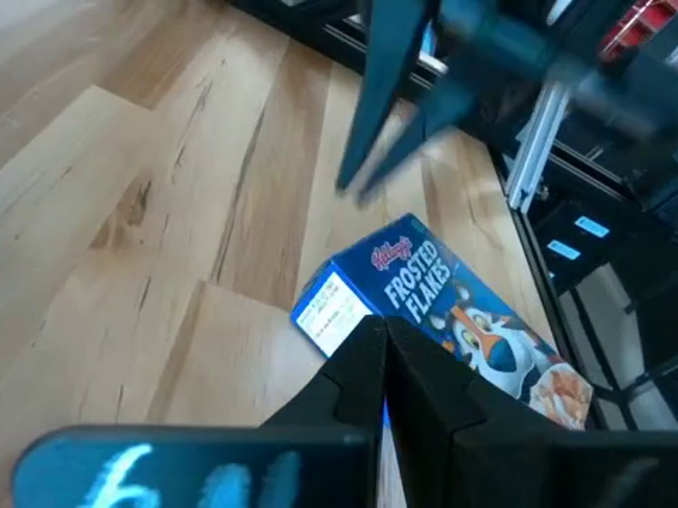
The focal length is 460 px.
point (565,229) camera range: 21.0 in.
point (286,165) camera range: 11.2 in.
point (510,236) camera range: 14.6 in.
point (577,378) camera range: 8.1 in.
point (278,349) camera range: 7.6 in.
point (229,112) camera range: 11.6 in.
